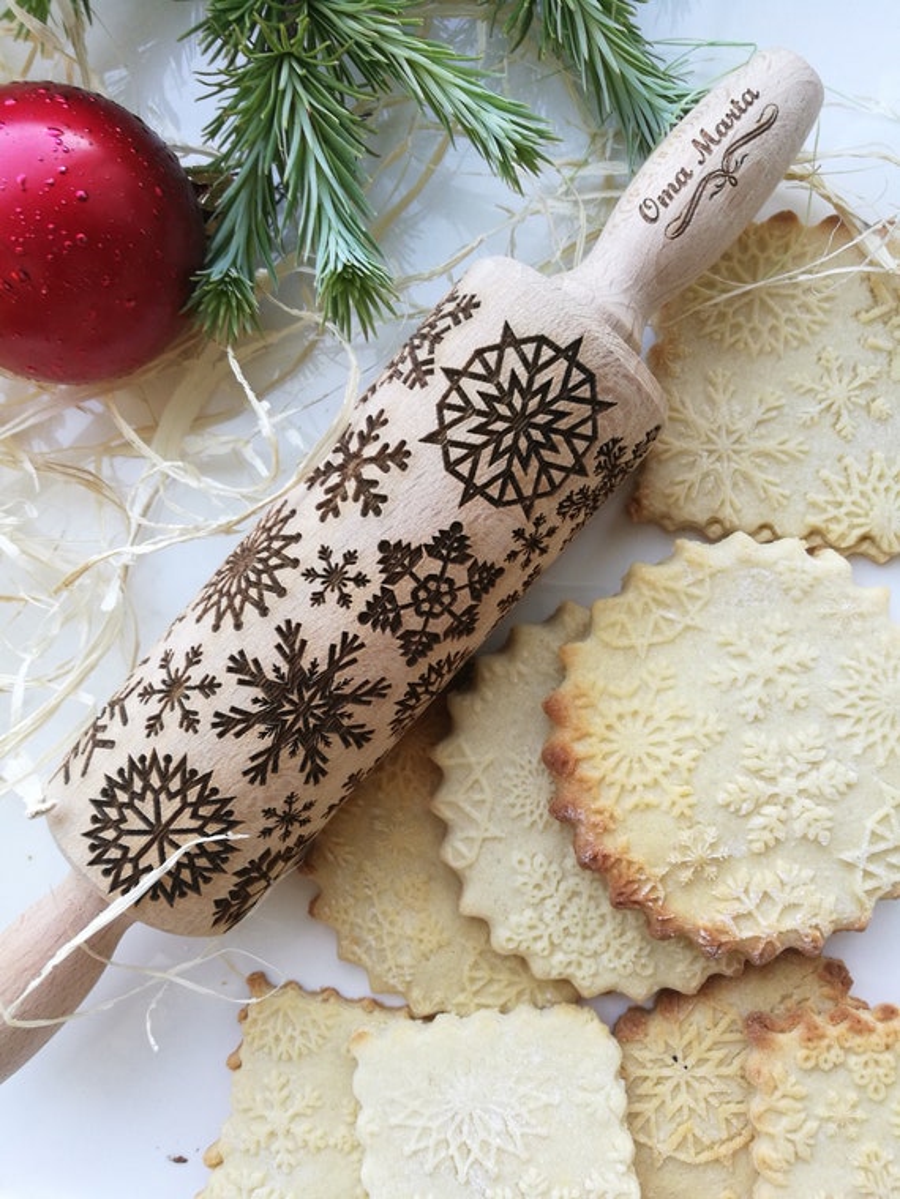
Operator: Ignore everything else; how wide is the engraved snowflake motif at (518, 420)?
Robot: 4.8 cm, roughly.
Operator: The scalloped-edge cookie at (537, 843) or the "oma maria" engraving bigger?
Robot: Probably the scalloped-edge cookie.
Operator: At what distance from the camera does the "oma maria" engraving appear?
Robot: That's 41.1 cm.
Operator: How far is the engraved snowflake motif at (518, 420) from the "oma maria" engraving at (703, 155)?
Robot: Somewhere around 7.9 cm.
